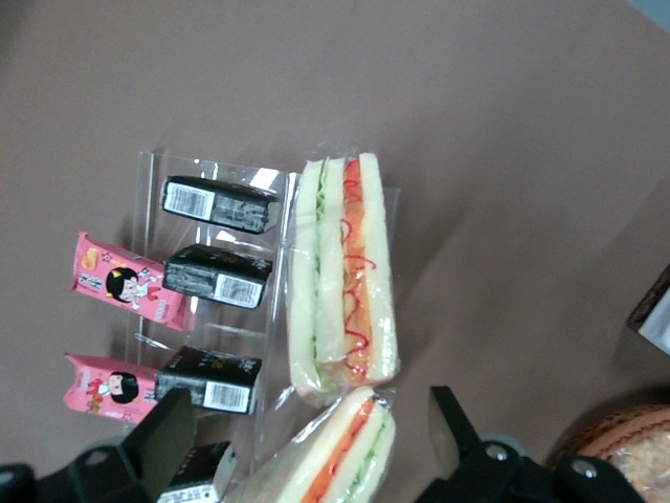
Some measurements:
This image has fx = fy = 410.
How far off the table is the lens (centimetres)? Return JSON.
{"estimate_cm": 42.4}
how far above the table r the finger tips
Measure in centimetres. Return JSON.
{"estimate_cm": 27.9}
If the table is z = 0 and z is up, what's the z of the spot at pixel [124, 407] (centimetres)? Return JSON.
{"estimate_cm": 6.7}
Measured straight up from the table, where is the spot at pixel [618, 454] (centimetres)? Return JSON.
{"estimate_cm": 4.1}
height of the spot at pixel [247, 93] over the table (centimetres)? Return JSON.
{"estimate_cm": 0.0}
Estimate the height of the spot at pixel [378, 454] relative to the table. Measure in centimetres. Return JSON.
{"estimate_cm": 17.9}
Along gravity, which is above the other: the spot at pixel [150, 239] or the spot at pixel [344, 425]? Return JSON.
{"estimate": "spot at pixel [344, 425]"}
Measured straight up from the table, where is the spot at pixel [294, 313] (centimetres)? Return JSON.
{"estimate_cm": 23.2}
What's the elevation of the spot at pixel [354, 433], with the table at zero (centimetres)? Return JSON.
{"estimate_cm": 17.8}
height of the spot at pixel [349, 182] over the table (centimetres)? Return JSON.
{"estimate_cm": 17.1}
